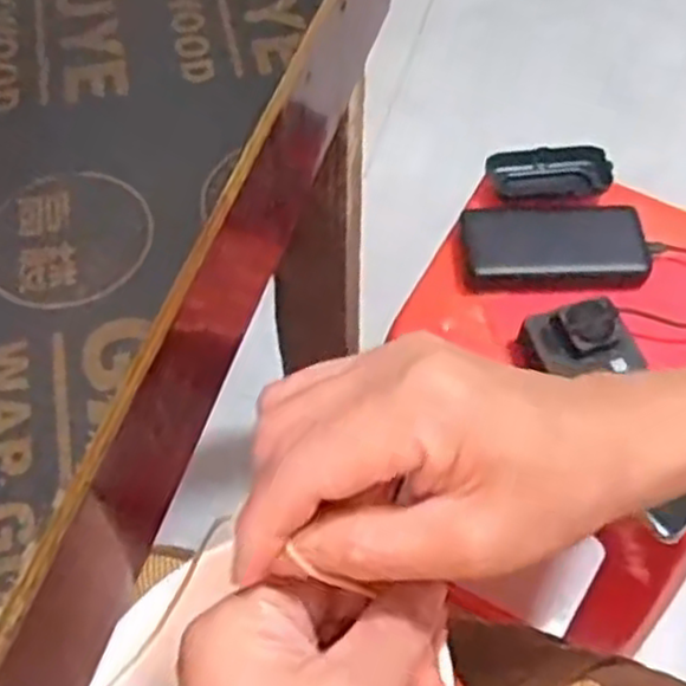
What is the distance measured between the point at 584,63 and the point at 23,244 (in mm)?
1529

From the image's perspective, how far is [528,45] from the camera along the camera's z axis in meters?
1.597

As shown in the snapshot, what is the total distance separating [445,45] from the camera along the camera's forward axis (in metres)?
1.556

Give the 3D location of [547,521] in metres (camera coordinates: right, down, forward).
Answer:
(0.060, 0.052, 0.252)

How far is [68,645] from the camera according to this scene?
14.21 inches

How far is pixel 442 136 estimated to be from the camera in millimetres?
1656

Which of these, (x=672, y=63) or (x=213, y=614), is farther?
(x=672, y=63)

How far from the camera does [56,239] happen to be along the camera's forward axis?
0.317m

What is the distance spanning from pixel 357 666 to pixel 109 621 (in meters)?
0.157

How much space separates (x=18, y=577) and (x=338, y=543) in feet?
0.311

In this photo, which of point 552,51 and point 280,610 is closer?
point 280,610

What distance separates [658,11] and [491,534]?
168.1 cm

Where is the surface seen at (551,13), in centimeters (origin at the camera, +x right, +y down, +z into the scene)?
(40.1, -63.2, 157.9)

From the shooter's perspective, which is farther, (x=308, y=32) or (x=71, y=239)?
(x=308, y=32)

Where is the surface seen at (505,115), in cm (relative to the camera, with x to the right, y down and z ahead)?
(32.7, -45.7, 167.1)

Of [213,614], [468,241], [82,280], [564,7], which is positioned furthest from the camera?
[564,7]

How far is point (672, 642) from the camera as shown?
1.084 metres

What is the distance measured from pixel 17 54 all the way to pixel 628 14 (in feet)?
5.071

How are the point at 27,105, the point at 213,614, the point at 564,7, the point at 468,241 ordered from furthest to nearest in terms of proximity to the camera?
the point at 564,7 > the point at 468,241 > the point at 27,105 > the point at 213,614

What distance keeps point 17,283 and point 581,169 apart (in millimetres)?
572

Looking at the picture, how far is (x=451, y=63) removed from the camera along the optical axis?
5.203 feet

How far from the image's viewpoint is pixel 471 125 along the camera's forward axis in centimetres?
166.2

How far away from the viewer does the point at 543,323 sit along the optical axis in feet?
2.167
